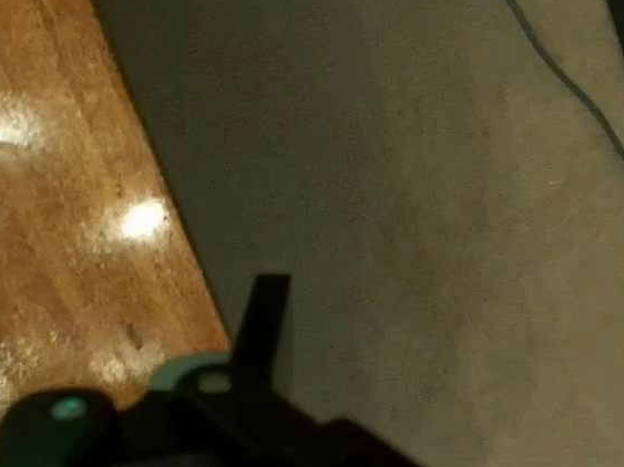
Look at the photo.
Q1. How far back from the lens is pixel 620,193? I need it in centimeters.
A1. 147.4 cm

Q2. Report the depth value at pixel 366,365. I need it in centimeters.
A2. 150.3 cm

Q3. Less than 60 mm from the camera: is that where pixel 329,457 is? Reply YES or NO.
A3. NO

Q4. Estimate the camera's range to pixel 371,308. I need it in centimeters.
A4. 147.0 cm

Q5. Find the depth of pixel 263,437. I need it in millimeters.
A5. 99 mm

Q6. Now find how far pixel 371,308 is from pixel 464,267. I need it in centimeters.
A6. 18.6 cm

